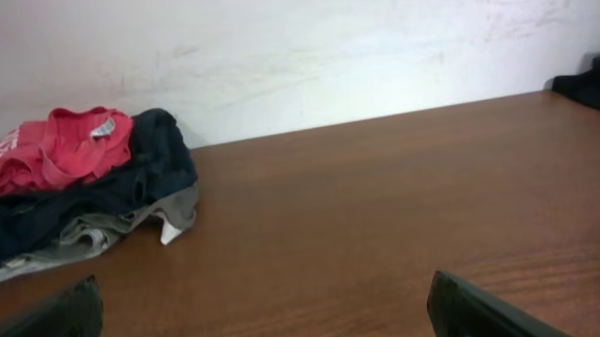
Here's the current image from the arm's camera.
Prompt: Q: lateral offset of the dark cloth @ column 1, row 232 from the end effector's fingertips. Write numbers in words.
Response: left: two hundred ninety-one millimetres

